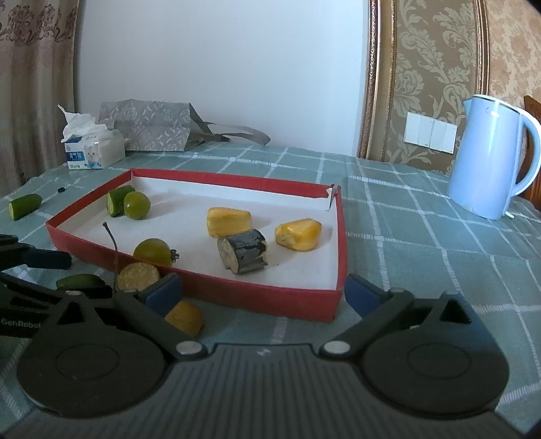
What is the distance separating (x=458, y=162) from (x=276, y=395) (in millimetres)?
556

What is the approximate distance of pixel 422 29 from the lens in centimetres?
45.3

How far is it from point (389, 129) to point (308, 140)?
0.264 metres

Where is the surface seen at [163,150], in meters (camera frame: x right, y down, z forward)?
(-0.233, -0.152, 0.549)

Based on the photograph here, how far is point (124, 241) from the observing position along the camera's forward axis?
250 mm

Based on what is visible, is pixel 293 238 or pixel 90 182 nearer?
pixel 293 238

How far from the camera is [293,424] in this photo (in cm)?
3.4

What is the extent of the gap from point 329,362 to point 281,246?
0.209 m

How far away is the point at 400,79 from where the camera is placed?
54.5 centimetres

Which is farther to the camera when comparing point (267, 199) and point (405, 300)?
point (267, 199)

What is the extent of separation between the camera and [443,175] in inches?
21.33

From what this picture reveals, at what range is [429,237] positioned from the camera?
0.286 metres

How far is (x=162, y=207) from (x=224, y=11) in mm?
737

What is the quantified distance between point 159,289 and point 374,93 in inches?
27.14

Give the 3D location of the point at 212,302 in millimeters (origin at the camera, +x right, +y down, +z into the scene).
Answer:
(-39, 69, 187)

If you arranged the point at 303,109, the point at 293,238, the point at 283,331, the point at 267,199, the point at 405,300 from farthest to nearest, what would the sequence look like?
the point at 303,109, the point at 267,199, the point at 293,238, the point at 283,331, the point at 405,300

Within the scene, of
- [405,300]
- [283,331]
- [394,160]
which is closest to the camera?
[405,300]

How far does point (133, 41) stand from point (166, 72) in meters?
0.241

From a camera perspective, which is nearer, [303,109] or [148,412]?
[148,412]

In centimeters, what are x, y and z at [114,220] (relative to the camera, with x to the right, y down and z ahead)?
(-19.2, 0.7, 28.6)

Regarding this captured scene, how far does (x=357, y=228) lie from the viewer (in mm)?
301

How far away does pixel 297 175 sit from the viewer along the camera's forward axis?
459 millimetres

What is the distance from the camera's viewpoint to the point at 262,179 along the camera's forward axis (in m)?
0.339
